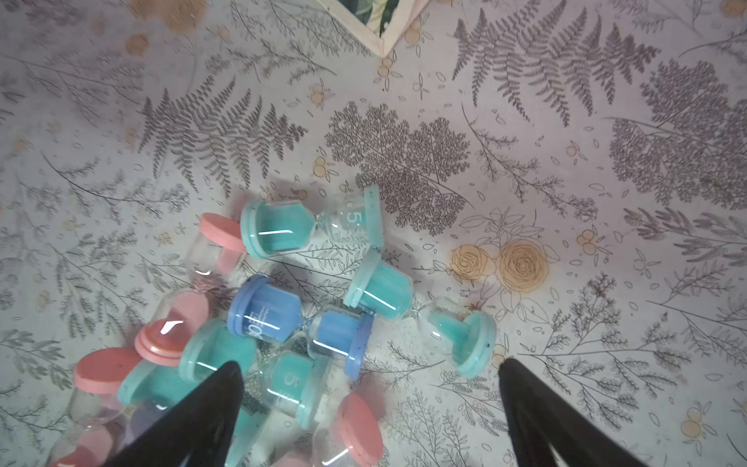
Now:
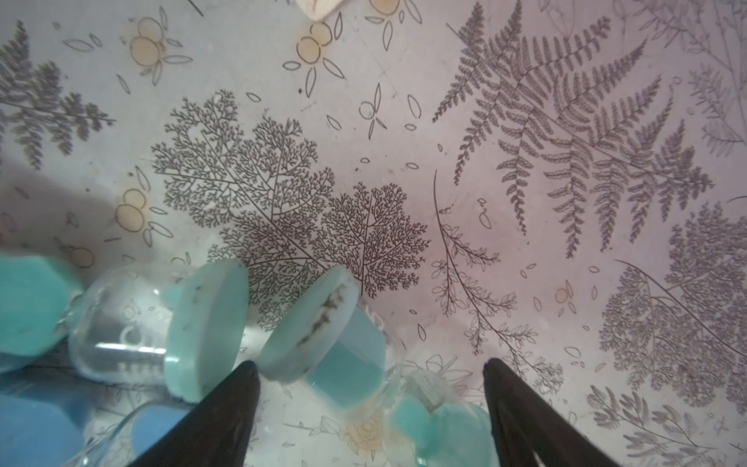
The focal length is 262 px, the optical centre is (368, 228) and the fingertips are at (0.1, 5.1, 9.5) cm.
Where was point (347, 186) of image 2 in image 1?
[416, 125]
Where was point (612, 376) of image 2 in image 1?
[639, 198]
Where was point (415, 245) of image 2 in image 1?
[462, 145]
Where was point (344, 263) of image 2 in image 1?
[424, 166]
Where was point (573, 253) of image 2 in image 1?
[568, 123]
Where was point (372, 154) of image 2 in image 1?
[425, 106]
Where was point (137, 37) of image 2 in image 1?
[313, 93]
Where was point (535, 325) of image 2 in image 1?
[558, 174]
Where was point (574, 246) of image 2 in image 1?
[567, 118]
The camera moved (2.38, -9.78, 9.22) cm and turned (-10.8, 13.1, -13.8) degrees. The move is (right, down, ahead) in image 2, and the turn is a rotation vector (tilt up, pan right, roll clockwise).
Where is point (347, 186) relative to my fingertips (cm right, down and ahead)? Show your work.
In image 1: (416, 125)
Lens distortion: small, but non-square pixels can throw off triangulation
Estimated depth ≈ 11.7 cm
Right of the camera = (x - centre x) · depth / focal length = (347 - 368) · 11.7 / 262 = -0.9 cm
Down from the camera = (y - centre y) · depth / focal length = (186 - 228) · 11.7 / 262 = -1.9 cm
From the fingertips = (right, down, depth) - fingertips = (-0.9, -1.9, 11.7) - (0.1, 5.1, 9.5) = (-1.0, -7.0, 2.2) cm
Between the fingers? no
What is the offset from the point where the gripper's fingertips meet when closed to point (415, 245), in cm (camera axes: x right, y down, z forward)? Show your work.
In image 1: (462, 145)
Lens distortion: small, but non-square pixels can throw off triangulation
Estimated depth ≈ 12.4 cm
Right of the camera = (x - centre x) · depth / focal length = (415 - 368) · 12.4 / 262 = 2.2 cm
Down from the camera = (y - centre y) · depth / focal length = (245 - 228) · 12.4 / 262 = 0.8 cm
From the fingertips = (right, down, depth) - fingertips = (2.2, 0.8, 12.4) - (0.1, 5.1, 9.5) = (2.1, -4.3, 2.9) cm
Between the fingers? no
